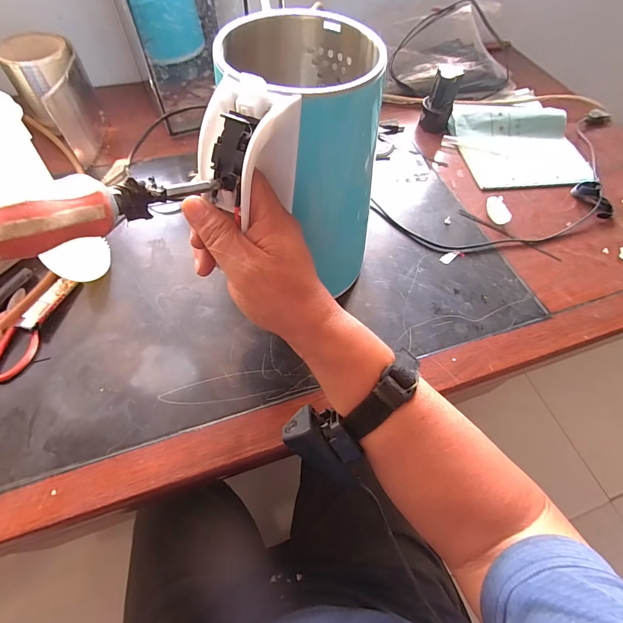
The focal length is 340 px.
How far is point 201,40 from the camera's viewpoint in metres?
0.45

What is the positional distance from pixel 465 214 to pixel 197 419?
16.95 inches

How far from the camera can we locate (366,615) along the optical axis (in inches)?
11.93

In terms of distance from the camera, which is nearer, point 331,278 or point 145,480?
point 145,480

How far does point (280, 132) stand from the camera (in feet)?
0.75

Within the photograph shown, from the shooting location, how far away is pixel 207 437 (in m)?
0.31

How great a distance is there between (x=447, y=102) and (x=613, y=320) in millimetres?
390

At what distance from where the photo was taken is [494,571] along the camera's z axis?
224 millimetres

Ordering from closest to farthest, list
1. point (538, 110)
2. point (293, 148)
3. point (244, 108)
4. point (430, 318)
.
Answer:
1. point (244, 108)
2. point (293, 148)
3. point (430, 318)
4. point (538, 110)

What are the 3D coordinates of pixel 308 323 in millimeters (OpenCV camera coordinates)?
(-2, 8, 238)

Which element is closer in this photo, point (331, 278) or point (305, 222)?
point (305, 222)

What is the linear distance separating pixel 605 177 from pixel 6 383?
82.0 centimetres

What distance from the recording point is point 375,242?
44.5cm

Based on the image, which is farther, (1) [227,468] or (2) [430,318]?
(2) [430,318]

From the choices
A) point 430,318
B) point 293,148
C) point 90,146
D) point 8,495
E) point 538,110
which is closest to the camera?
point 293,148

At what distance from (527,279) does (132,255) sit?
491 millimetres

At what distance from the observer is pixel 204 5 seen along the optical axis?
42.2 cm

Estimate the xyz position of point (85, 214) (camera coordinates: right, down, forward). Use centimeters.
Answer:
(-8.8, -3.8, 13.3)

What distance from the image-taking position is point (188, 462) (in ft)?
0.99

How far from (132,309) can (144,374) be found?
0.276ft

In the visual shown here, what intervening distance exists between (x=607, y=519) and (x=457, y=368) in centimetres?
96.2

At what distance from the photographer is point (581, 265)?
1.440 feet

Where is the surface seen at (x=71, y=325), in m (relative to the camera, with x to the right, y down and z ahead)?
(-0.260, 0.015, 0.372)
